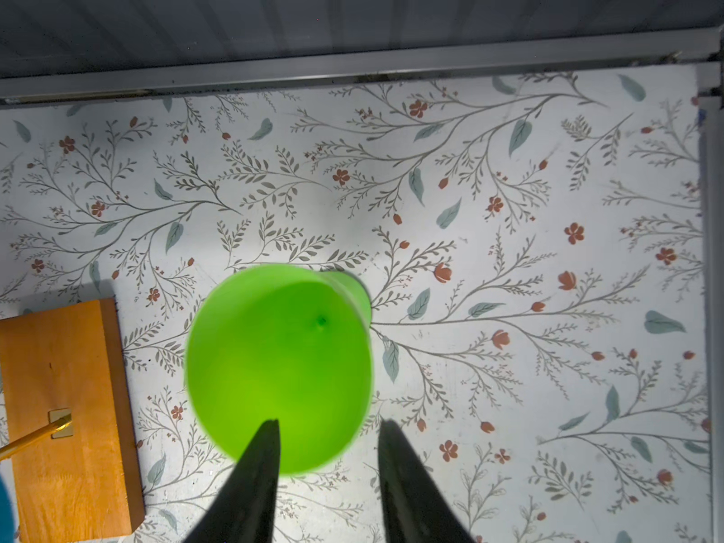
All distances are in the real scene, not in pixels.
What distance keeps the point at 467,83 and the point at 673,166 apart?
0.186m

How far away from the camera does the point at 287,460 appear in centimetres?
12.8

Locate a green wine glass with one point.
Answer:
[278,367]

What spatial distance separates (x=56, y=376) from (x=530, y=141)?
19.57 inches

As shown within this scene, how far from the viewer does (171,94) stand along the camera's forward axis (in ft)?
1.026

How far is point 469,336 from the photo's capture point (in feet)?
0.951

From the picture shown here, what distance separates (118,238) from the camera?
29.3 cm

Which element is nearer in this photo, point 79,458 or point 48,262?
point 79,458

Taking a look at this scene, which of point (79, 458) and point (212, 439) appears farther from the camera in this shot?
point (79, 458)

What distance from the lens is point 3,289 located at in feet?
0.962

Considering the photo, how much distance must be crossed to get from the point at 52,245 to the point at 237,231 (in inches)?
8.20

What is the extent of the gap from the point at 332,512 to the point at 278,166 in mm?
314

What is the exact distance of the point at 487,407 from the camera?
0.289 meters

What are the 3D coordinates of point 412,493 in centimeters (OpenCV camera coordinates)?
(1.1, 4.7, 7.1)

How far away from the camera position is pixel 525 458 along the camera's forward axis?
0.945ft

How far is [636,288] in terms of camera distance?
28.9 cm

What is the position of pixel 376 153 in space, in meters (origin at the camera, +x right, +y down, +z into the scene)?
(0.012, -0.106, 0.292)

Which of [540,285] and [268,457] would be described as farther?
[540,285]
